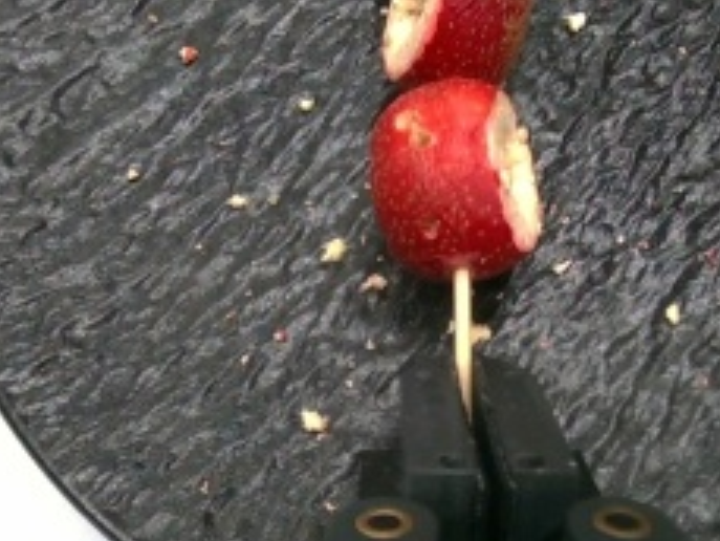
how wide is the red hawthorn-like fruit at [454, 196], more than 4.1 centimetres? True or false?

False

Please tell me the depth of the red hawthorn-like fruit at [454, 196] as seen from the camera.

Its depth is about 3.5 inches.

